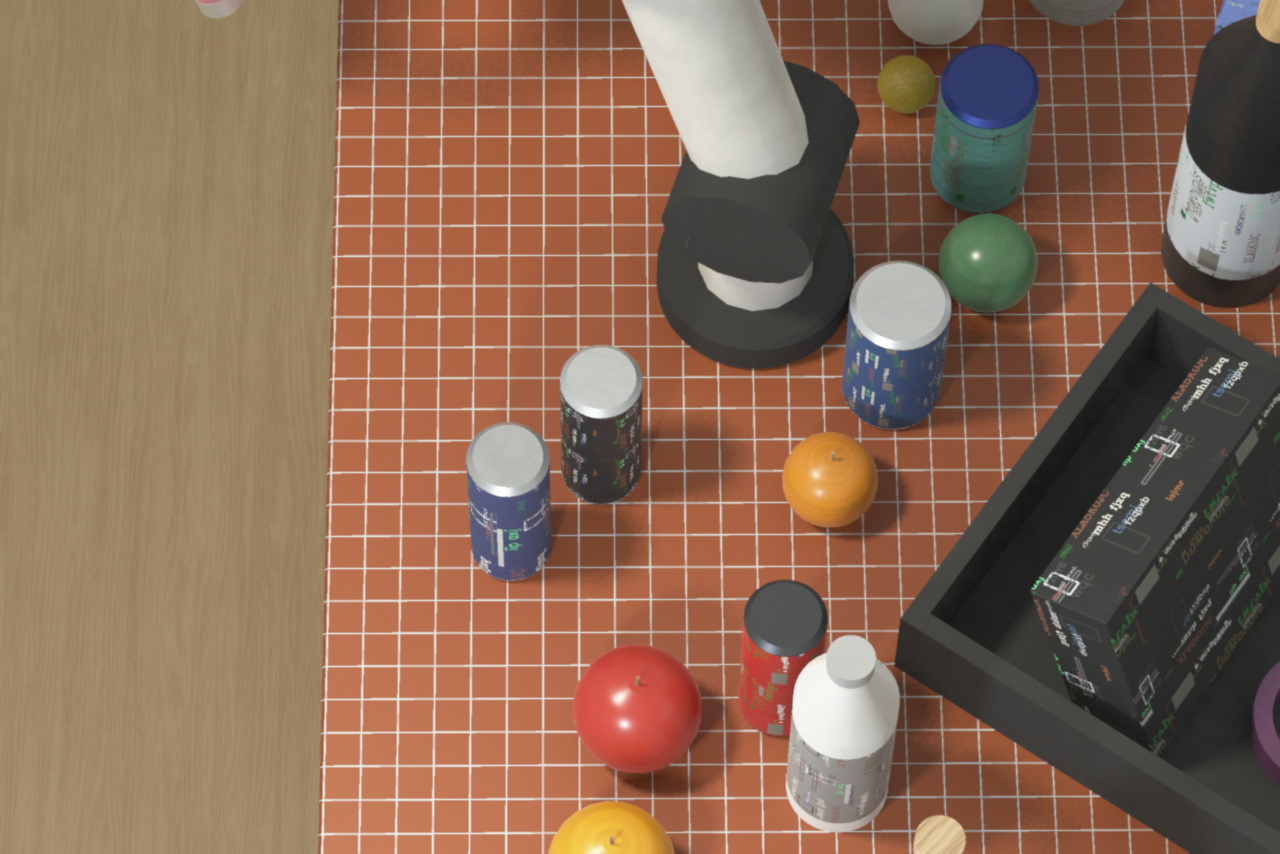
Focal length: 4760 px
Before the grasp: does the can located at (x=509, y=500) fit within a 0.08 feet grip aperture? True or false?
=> false
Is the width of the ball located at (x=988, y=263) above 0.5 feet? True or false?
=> false
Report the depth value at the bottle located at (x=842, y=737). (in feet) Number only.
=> 9.6
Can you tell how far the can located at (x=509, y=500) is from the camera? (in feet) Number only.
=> 9.9
